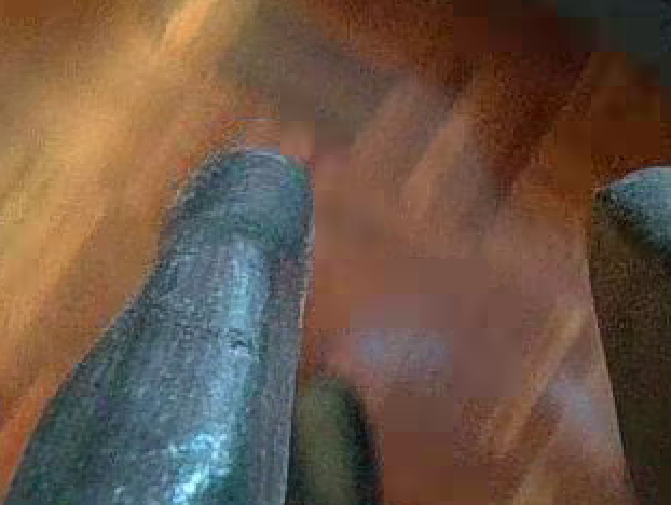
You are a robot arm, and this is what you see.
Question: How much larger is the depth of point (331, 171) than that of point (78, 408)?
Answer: ~0.637 meters

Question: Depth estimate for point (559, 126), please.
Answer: ~0.706 meters

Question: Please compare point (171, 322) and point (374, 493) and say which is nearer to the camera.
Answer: point (171, 322)

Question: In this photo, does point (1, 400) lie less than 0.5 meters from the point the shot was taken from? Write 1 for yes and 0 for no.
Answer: 0

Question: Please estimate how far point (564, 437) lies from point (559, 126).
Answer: ~0.250 meters

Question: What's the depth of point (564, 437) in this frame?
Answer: ~0.698 meters

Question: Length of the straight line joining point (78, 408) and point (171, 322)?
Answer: ~0.009 meters

